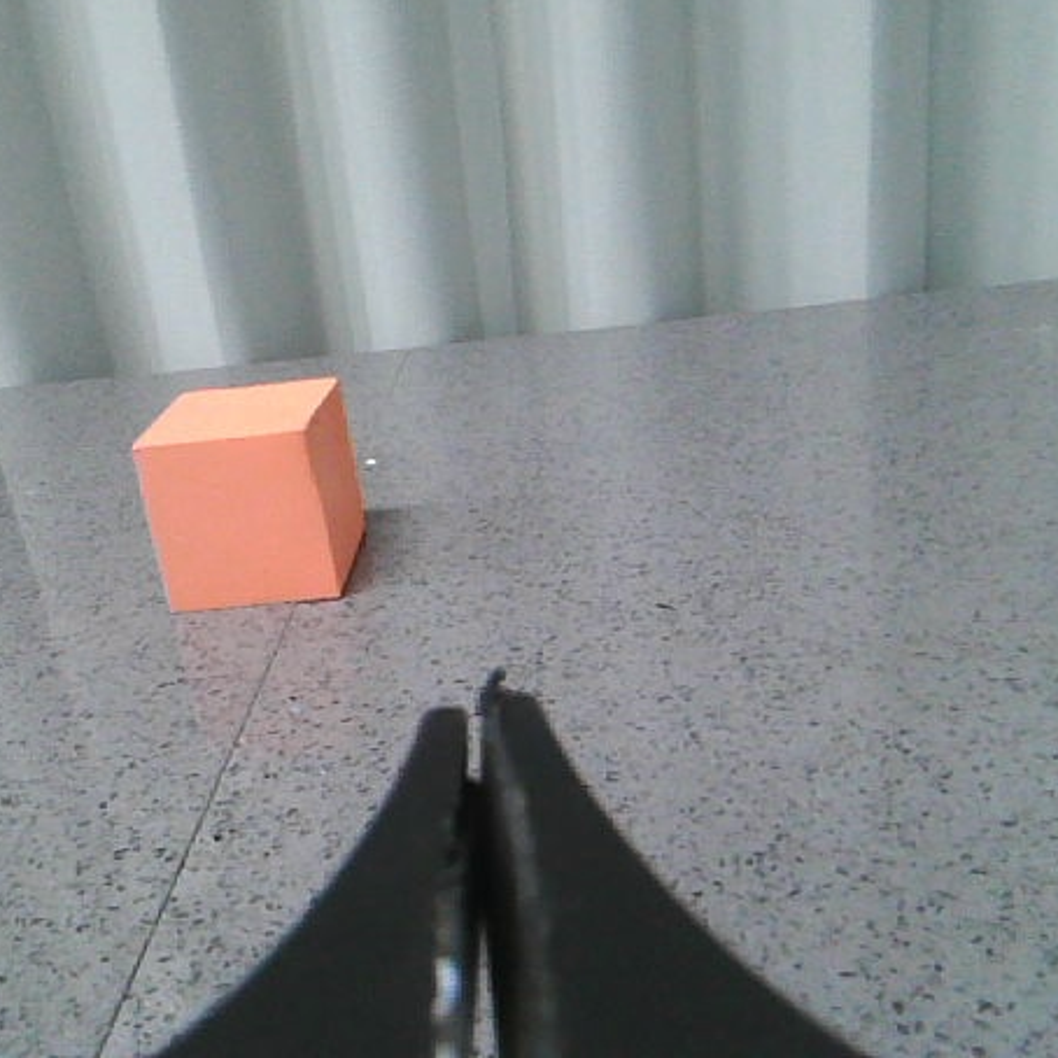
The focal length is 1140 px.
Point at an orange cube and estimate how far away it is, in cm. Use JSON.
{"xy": [252, 497], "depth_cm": 38.3}
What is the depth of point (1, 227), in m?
0.711
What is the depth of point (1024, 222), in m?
0.673
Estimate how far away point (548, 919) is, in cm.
7.5
